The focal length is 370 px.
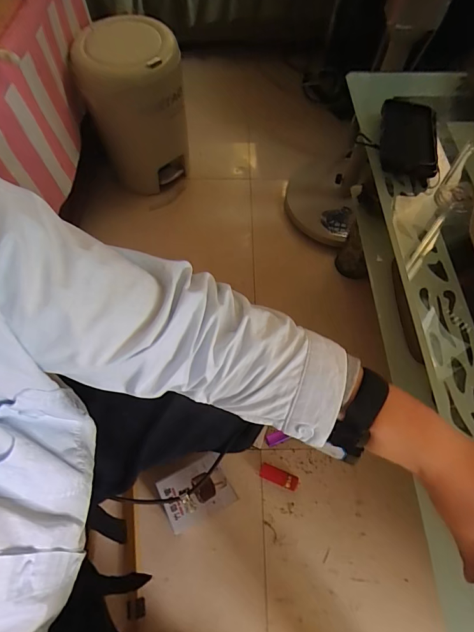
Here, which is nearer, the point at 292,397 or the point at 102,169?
the point at 292,397

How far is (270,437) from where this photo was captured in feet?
2.46

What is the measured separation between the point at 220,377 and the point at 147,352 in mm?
71

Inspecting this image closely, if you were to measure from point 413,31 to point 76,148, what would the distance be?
70.5cm

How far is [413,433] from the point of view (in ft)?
0.98

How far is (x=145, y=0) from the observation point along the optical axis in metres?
1.08

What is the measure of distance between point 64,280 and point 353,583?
0.71 m

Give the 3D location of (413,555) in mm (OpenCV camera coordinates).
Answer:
(308, 417, 662)

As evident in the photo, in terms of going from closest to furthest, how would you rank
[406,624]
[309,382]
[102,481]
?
[309,382]
[102,481]
[406,624]

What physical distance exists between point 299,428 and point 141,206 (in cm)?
92.0

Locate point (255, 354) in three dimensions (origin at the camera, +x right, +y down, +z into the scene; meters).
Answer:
(0.014, 0.030, 0.293)

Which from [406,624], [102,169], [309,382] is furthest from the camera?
[102,169]

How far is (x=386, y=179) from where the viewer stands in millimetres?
547

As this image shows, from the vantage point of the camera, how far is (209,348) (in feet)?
0.94

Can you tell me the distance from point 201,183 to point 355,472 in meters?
0.79

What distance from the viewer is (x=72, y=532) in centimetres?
29.6

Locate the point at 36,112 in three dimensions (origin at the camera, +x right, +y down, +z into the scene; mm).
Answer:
(-376, -382, 682)

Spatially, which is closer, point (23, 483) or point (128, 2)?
point (23, 483)

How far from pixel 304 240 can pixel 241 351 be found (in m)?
0.76

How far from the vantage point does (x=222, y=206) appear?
1.04m

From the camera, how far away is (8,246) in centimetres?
19.4

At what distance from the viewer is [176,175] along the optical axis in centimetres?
100.9

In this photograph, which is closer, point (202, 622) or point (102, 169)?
point (202, 622)
